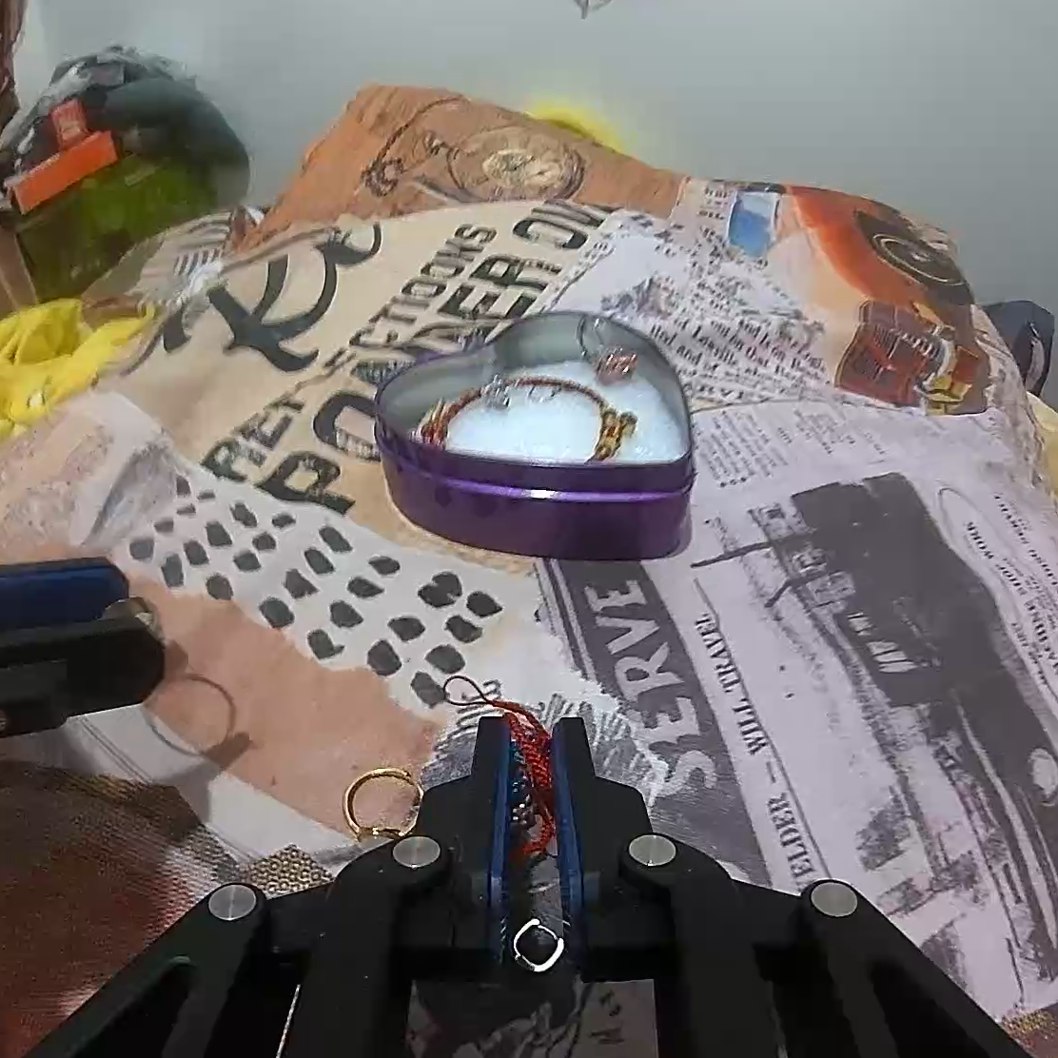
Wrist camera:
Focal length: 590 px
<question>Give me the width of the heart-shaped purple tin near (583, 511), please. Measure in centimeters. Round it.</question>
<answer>9 cm</answer>
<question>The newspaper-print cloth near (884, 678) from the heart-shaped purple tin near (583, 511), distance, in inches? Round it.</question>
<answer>4 in</answer>
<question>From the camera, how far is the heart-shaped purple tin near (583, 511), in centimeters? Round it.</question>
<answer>16 cm</answer>
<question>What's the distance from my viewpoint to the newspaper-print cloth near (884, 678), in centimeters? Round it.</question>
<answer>13 cm</answer>
